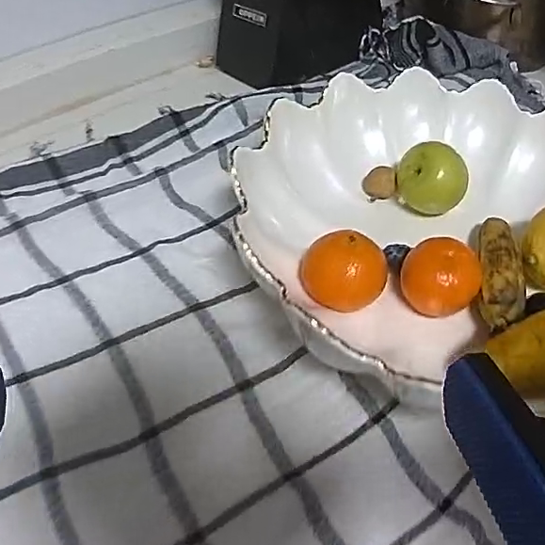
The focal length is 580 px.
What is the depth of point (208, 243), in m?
0.38
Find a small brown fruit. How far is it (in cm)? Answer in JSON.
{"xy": [378, 182], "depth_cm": 38.7}
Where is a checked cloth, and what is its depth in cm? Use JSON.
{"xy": [80, 294], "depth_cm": 34.5}
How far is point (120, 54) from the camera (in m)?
0.53
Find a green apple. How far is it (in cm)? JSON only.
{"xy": [431, 176], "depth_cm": 35.6}
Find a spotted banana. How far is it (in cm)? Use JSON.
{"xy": [500, 270], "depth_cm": 30.3}
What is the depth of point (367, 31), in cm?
55.8
